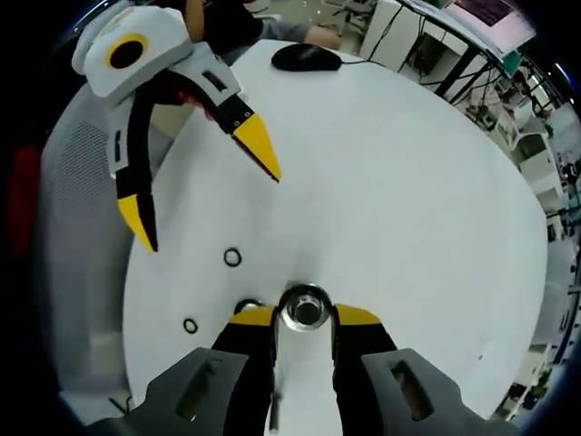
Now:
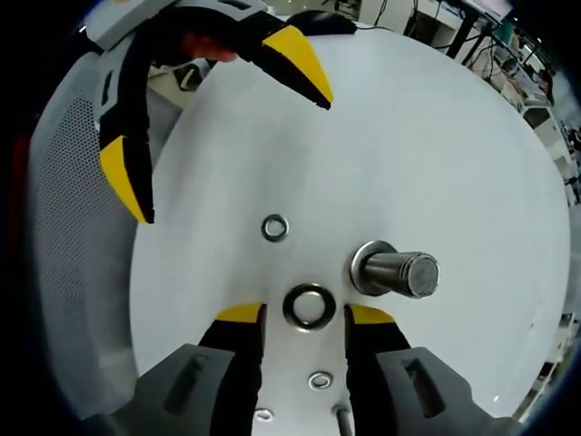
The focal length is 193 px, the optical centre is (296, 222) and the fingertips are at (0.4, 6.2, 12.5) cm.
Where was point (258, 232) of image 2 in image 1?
[222, 258]
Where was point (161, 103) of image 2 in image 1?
[156, 134]
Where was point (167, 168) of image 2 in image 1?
[160, 193]
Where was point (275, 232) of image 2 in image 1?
[232, 260]
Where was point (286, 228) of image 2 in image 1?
[241, 259]
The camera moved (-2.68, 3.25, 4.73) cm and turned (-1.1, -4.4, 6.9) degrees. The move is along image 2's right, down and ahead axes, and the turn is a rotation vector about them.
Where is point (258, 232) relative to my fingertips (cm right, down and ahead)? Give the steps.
Match in image 1: (222, 258)
Lens distortion: too large to triangulate
Depth by eye ~ 13.2 cm
Right of the camera = (x - centre x) * depth / focal length = (258 - 296) * 13.2 / 193 = -2.6 cm
Down from the camera = (y - centre y) * depth / focal length = (232 - 222) * 13.2 / 193 = 0.7 cm
From the fingertips = (right, down, depth) - fingertips = (-2.6, 0.7, 13.2) - (0.4, 6.2, 12.5) = (-3.0, -5.5, 0.7) cm
Would closing now pinch that exact spot? no
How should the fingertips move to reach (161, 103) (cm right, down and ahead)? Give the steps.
Match in image 1: (156, 134)
Lens distortion: too large to triangulate
Depth by eye ~ 13.8 cm
Right of the camera ~ -14.6 cm
Down from the camera ~ -12.8 cm
From the fingertips = (right, down, depth) - fingertips = (-14.6, -12.8, 13.8) - (0.4, 6.2, 12.5) = (-15.0, -19.0, 1.3) cm
Would closing now pinch that exact spot? no
